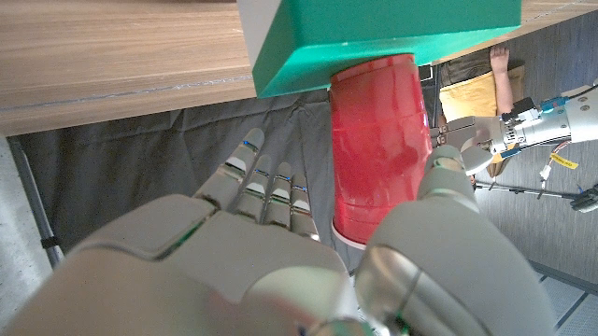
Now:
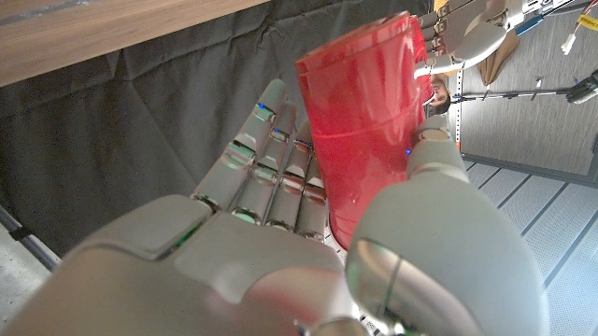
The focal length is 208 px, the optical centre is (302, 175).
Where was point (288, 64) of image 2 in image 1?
[309, 136]
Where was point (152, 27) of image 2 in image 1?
[212, 99]
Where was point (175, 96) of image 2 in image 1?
[213, 148]
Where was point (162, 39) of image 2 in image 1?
[215, 105]
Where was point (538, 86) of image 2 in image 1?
[543, 186]
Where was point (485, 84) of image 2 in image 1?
[491, 175]
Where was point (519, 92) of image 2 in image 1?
[525, 189]
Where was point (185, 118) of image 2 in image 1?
[216, 166]
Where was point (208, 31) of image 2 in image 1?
[251, 104]
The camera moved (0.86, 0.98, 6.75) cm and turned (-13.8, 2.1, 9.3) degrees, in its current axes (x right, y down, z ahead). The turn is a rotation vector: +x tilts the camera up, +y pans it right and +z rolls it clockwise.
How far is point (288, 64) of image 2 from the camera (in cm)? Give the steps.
Match in image 1: (309, 136)
Lens distortion: small, but non-square pixels can throw off triangulation
Estimated depth ≈ 69.7 cm
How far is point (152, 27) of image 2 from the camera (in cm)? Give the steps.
Match in image 1: (212, 99)
Lens distortion: small, but non-square pixels can throw off triangulation
Estimated depth ≈ 44.5 cm
